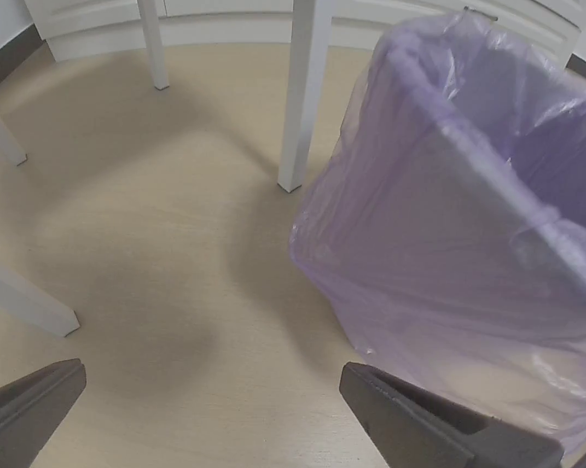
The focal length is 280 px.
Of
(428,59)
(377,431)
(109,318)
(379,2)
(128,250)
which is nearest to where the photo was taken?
(377,431)

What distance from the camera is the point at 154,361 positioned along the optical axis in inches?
9.68

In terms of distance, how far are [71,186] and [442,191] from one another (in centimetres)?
45.9

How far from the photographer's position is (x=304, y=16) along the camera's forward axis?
0.203 m

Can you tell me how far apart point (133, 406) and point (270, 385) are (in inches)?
5.33

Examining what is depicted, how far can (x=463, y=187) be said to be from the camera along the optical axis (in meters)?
0.101

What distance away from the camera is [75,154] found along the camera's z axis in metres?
0.377

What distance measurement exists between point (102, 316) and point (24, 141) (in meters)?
0.451

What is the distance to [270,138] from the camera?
44.4 cm

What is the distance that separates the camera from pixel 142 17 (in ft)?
1.214

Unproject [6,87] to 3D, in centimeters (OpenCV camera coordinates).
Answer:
(-81.4, -45.4, 49.0)

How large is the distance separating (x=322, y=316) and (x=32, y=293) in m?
0.287

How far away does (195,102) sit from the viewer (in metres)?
0.480

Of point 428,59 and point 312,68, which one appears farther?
point 312,68

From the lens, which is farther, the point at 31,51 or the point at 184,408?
the point at 31,51

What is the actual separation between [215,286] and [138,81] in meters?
0.520

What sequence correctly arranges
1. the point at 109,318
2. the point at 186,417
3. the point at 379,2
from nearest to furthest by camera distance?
the point at 186,417 → the point at 109,318 → the point at 379,2

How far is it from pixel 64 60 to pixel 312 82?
835mm

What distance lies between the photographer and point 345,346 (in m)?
0.289

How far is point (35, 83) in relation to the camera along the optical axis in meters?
0.501

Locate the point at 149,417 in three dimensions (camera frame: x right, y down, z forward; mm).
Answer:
(-125, 179, 217)

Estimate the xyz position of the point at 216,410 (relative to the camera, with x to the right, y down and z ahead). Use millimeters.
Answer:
(-63, 168, 235)

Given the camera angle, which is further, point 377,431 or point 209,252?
point 209,252
